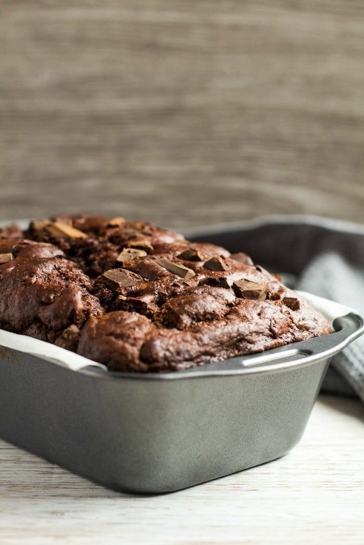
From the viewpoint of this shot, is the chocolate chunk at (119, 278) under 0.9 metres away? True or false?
true
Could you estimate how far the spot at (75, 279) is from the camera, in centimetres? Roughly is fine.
49 centimetres
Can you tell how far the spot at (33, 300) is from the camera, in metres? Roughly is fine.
0.47 metres
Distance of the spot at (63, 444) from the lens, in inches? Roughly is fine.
18 inches
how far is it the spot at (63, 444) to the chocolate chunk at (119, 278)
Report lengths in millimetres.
81 millimetres
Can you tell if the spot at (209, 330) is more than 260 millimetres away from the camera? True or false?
true
